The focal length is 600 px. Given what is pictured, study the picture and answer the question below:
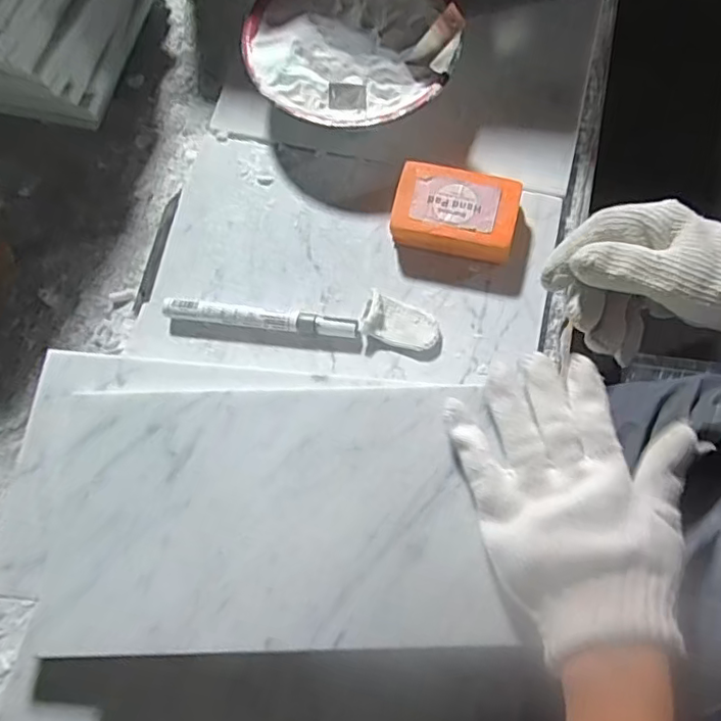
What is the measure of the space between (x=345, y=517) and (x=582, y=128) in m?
0.381

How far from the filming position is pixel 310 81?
483 millimetres

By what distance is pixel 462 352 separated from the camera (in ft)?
1.477

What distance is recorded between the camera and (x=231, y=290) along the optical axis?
0.494 metres

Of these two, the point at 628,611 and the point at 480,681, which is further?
the point at 480,681

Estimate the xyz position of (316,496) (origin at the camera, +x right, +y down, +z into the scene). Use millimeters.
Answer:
(-23, 82, 368)

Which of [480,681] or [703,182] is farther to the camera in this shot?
[703,182]

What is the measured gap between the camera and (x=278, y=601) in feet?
1.158

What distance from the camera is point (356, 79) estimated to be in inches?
19.12

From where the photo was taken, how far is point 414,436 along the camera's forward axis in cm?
37.1

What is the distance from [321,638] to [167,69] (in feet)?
1.651

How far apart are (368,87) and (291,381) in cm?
25.0

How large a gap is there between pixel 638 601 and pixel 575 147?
37.5 cm

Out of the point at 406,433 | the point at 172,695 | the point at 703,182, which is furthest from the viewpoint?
the point at 703,182

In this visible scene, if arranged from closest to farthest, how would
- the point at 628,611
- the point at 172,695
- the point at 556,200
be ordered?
the point at 628,611
the point at 172,695
the point at 556,200

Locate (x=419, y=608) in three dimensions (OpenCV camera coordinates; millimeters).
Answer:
(35, 140, 336)

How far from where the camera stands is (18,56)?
47.9 centimetres

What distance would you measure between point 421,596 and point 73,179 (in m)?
0.452

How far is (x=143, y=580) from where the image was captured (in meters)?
0.372

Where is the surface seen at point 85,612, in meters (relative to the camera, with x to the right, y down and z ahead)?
(-0.152, 0.144, 0.372)

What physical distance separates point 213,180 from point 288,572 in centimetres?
32.8

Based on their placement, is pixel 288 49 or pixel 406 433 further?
pixel 288 49

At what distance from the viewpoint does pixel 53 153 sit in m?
0.573
